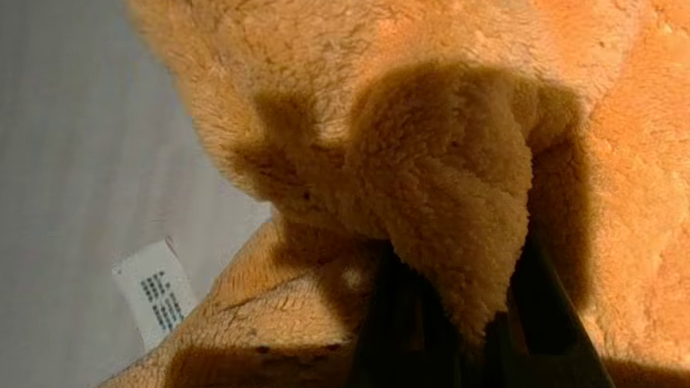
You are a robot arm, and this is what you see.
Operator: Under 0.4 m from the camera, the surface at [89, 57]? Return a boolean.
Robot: true
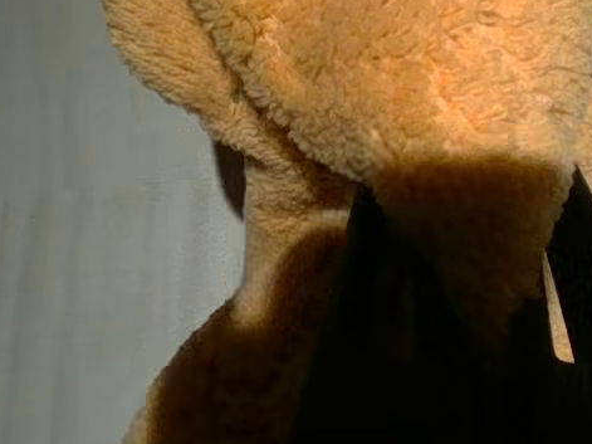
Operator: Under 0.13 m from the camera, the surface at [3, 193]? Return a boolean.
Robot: false
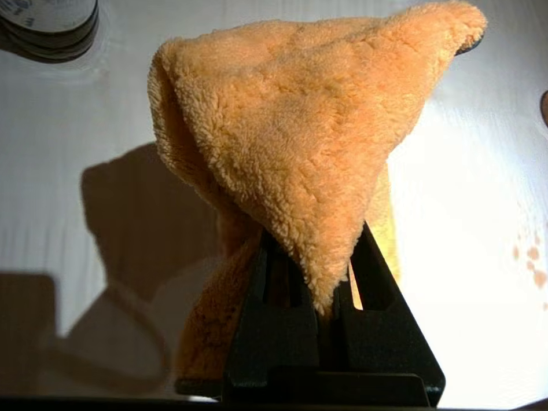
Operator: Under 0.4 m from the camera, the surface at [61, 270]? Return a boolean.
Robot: true
